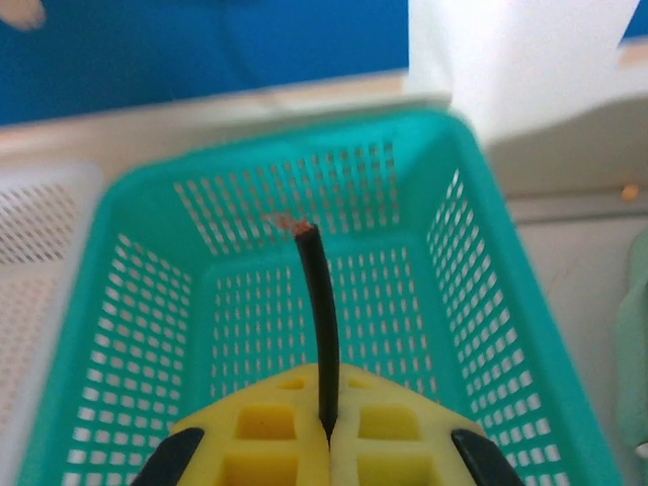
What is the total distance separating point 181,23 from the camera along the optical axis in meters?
0.238

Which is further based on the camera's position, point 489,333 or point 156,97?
point 156,97

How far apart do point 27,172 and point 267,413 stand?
1.141 ft

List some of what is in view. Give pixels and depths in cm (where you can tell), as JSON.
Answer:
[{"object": "black cable", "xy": [320, 314]}, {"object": "teal basket", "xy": [304, 137], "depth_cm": 27.8}]

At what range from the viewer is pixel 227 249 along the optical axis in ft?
1.122

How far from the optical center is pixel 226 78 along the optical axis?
0.270m

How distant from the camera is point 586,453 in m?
0.155

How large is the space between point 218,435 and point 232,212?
264 millimetres

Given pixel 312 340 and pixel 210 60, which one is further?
pixel 312 340

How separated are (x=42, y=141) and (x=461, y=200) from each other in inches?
13.05

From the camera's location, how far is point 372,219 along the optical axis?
1.072ft

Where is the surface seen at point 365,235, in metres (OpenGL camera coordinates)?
(0.036, 0.006, -0.336)

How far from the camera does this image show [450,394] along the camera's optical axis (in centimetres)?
26.4

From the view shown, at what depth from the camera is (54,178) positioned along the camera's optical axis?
315 millimetres

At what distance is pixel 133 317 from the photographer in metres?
0.269

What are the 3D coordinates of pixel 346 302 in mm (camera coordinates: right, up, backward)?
(20, -47, -315)

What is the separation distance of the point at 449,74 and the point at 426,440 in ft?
0.828

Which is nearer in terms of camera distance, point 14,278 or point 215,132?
point 215,132
